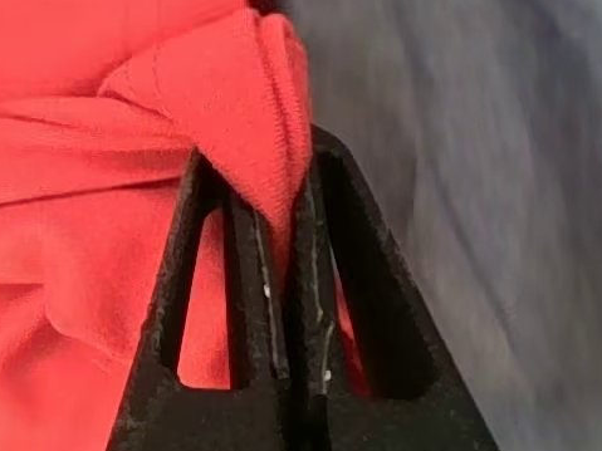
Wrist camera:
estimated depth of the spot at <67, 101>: 12.6 cm
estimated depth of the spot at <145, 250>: 12.9 cm
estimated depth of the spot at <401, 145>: 13.7 cm
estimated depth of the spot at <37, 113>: 12.7 cm
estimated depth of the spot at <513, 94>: 13.4 cm
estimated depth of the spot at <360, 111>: 13.5 cm
